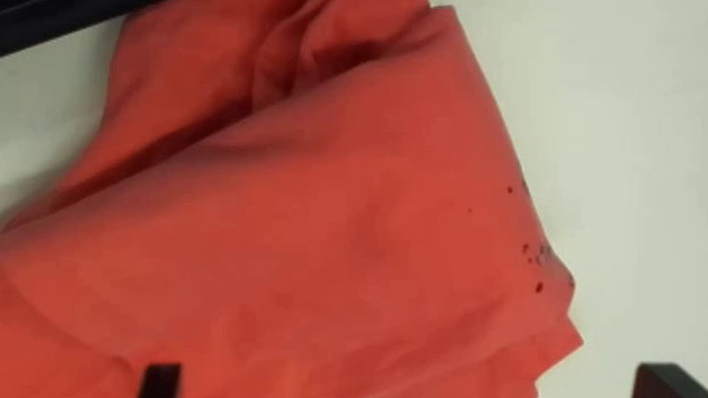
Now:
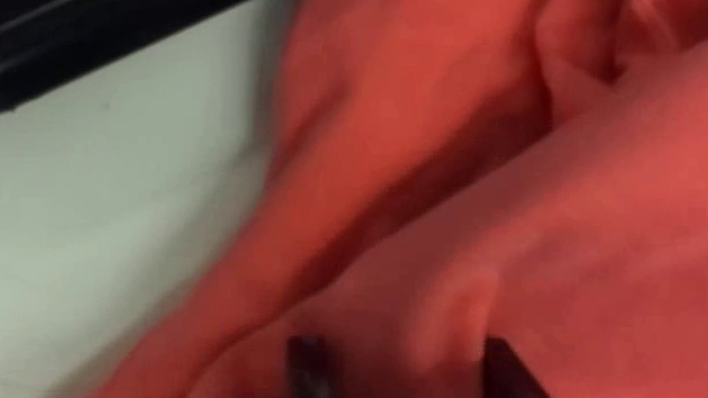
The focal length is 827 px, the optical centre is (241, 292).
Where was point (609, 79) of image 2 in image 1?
[285, 90]
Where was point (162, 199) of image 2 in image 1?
[40, 131]
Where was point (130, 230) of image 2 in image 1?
[20, 147]
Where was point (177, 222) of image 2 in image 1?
[48, 145]
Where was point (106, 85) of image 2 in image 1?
[11, 60]
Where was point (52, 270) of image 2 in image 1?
out of view
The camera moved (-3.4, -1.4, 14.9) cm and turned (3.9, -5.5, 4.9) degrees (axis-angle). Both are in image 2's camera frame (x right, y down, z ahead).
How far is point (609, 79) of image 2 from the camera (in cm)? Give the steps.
Same point in image 1: (285, 90)
Lens distortion: small
Without the rotation = (285, 90) rotated by (-3.9, 5.5, -4.9) degrees = (349, 141)
Parallax in x = 349 - 609 = -260 px
Pixels from centre = 349 - 241 = 108 px
Depth = (focal length * move right - pixels from centre * move ahead) / parallax = (827 * (-3.4) - 108 * 14.9) / (-260) = (-2811.8 - 1609.2) / (-260) = -4421 / (-260) = 17.0 cm
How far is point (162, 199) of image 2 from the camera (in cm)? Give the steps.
Same point in image 1: (40, 131)
Lens distortion: small
Without the rotation = (40, 131) rotated by (-3.9, 5.5, -4.9) degrees = (114, 205)
Parallax in x = 114 - 162 = -48 px
Pixels from centre = 114 - 241 = -127 px
Depth = (focal length * move right - pixels from centre * move ahead) / parallax = (827 * (-3.4) - (-127) * 14.9) / (-48) = (-2811.8 - (-1892.3)) / (-48) = -919.5 / (-48) = 19.2 cm
